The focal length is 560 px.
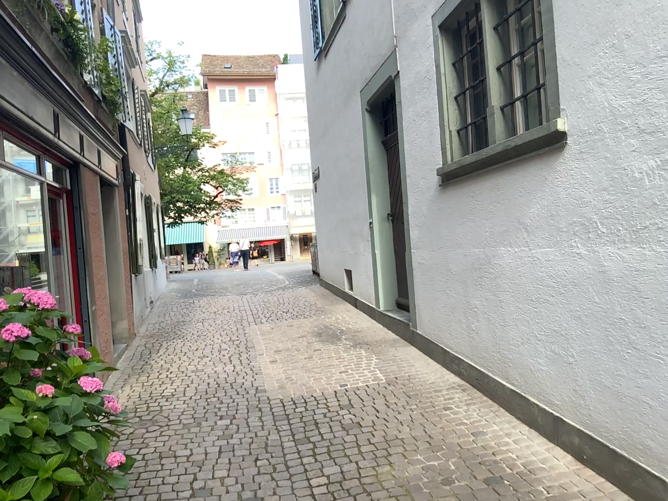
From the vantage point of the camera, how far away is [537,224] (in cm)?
344

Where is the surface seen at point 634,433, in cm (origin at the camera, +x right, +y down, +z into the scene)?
(149, 89, 271)

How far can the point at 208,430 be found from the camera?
4098mm

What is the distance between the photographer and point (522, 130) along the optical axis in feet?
12.0

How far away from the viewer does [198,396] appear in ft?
16.1

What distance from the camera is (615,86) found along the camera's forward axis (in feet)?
8.71

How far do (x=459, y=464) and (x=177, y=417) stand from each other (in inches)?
89.7

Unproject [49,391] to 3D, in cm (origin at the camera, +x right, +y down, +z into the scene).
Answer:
(-109, 55, 218)

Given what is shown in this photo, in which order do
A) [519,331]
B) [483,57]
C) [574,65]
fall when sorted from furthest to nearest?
[483,57] → [519,331] → [574,65]

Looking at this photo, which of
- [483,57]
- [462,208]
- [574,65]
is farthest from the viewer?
[462,208]

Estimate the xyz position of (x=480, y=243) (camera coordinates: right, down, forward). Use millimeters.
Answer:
(1165, -62, 4277)

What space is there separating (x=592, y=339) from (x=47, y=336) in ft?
8.84

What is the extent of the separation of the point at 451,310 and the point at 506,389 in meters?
1.11

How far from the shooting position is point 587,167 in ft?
9.58

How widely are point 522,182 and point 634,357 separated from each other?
53.1 inches

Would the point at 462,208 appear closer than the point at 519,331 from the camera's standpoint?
No

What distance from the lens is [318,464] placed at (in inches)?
135

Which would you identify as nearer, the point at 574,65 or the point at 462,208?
the point at 574,65

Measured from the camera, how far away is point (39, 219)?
14.2 ft

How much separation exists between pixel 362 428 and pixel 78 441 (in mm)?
2195

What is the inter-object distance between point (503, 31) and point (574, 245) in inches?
72.6

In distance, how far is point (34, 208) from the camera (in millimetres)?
4258
